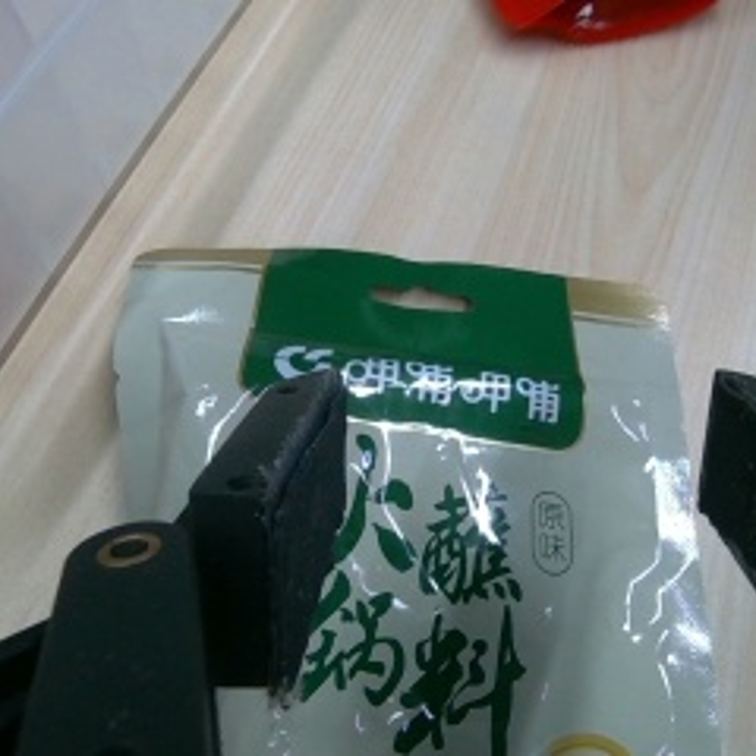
Q: Sliding a ruler held flat across the picture from its top edge downward, which of the green packet at (508, 637) or the green header does the ruler reach first?
A: The green header
Q: If the robot turns its camera a little to the left, does the green packet at (508, 637) move toward the middle of the view?
A: No
Q: Starting from the centre of the picture, which direction leads away from the green packet at (508, 637), right or left?
A: Left
